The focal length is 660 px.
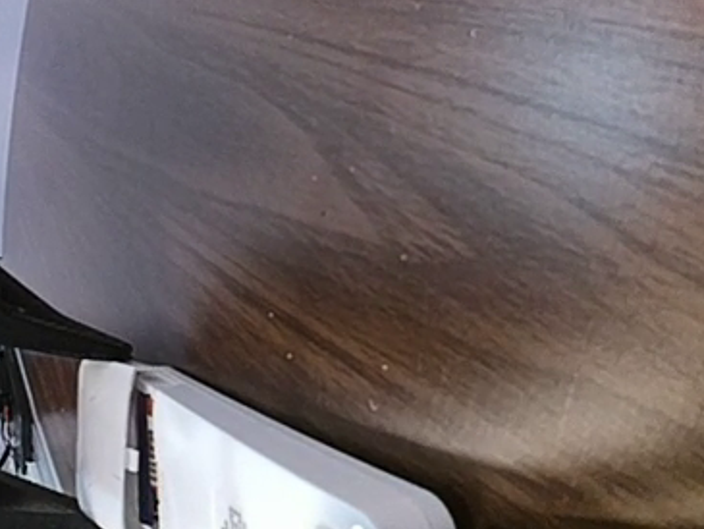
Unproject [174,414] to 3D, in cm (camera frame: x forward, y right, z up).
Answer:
(15.6, -4.4, -3.7)

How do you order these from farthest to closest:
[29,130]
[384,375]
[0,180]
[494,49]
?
1. [0,180]
2. [29,130]
3. [384,375]
4. [494,49]

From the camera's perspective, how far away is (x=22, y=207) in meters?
0.505

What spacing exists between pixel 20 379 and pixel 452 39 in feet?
1.718

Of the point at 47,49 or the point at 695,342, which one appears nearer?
the point at 695,342

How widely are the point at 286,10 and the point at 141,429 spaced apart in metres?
0.119

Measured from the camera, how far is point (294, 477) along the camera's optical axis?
0.351ft

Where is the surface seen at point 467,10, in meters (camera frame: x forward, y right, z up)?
(0.098, 0.018, 0.040)

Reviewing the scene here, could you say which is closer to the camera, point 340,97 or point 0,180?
point 340,97

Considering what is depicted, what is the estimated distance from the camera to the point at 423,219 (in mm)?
108

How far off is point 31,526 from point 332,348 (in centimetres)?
12.9

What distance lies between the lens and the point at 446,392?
104mm

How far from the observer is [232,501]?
12.7cm

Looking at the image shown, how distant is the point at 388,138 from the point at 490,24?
0.095 ft

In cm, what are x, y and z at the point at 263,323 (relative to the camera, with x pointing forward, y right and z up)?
(15.3, -2.1, -1.4)

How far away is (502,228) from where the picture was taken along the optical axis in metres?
0.094

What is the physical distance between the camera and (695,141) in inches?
2.70

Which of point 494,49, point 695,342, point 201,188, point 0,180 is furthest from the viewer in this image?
point 0,180

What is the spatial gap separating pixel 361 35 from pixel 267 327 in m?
0.069

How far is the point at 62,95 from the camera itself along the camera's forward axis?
36.5cm

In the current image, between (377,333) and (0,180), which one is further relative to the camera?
(0,180)

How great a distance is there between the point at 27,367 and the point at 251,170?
1.384 feet

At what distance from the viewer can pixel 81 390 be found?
0.651 ft
